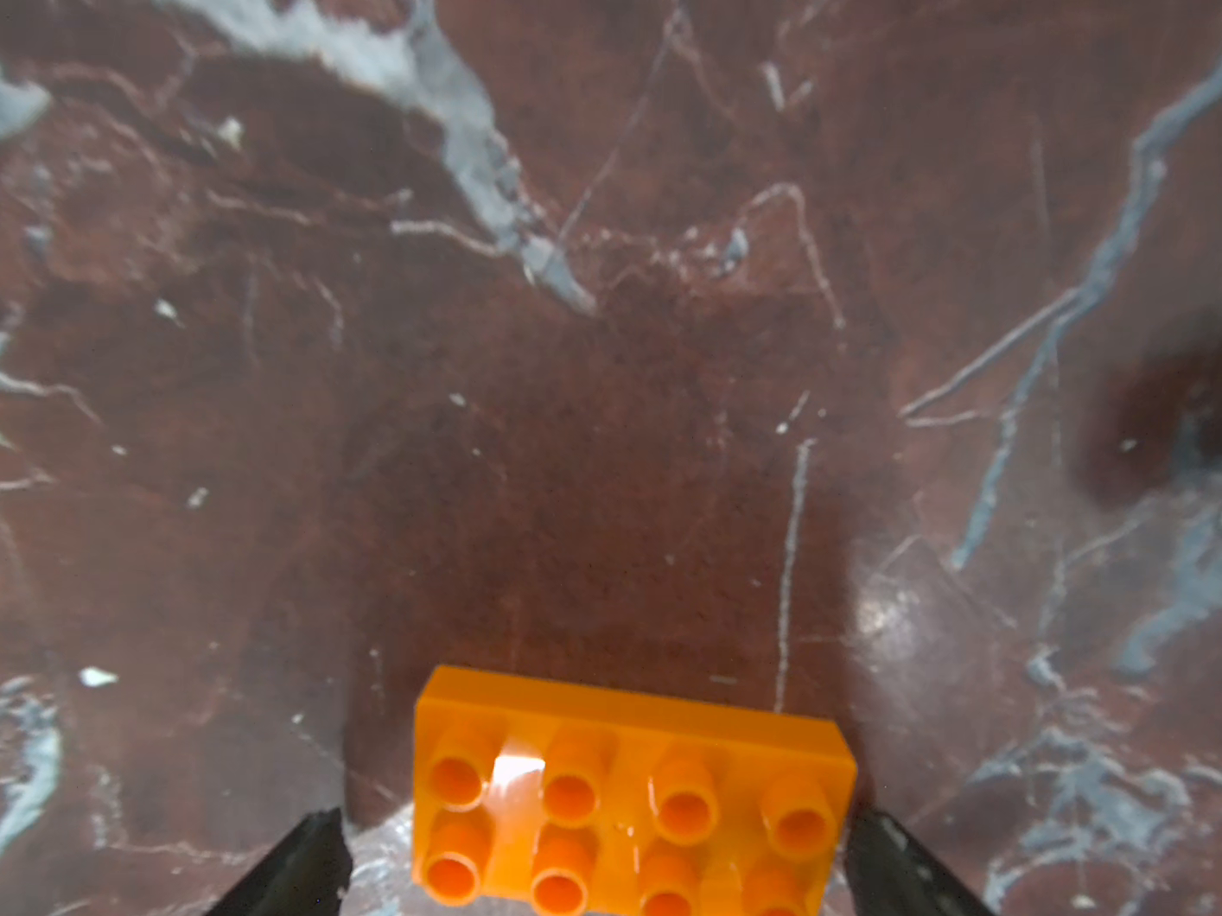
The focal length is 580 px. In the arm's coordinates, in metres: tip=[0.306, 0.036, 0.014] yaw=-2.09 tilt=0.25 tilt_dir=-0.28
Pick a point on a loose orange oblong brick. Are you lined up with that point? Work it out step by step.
Loose orange oblong brick: pixel (631, 798)
Spot straight below the gripper: (596, 841)
Gap right in the picture ≈ 0.006 m
Gap up in the picture ≈ 0.012 m
Picture right, in the arm's axes = (cos(yaw), sin(yaw)) = (cos(-2.09), sin(-2.09)) = (-0.496, -0.868)
Picture up, in the arm's axes = (-sin(yaw), cos(yaw)) = (0.868, -0.496)
Move = gap right × picture right + gap up × picture up = 0.006 × (-0.496, -0.868) + 0.012 × (0.868, -0.496) = (0.007, -0.011) m
New position = tip + move = (0.306, 0.036) + (0.007, -0.011) = (0.313, 0.025) m
Length of the move = √(0.007² + (-0.011)²) = 0.013 m
Lined up (within 0.02 m)? 0.013 < 0.02, so yes
